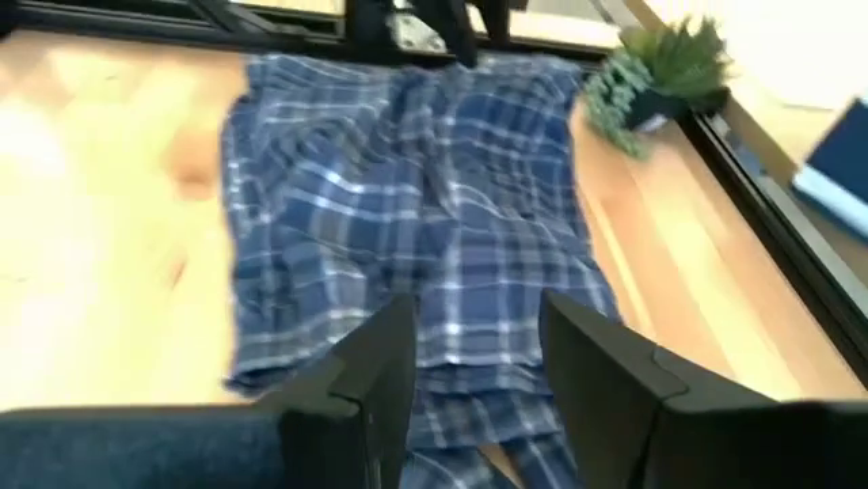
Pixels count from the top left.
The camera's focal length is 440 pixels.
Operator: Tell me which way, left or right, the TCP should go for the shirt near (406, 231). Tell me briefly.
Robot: Left.
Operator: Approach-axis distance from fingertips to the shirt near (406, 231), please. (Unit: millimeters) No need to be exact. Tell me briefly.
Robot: Approx. 166 mm.
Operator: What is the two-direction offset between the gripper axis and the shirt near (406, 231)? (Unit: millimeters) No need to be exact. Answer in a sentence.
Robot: The gripper should go 27 mm left and 34 mm down.
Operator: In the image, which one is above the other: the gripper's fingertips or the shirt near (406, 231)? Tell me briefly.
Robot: The shirt near (406, 231) appears above the gripper's fingertips in the image.
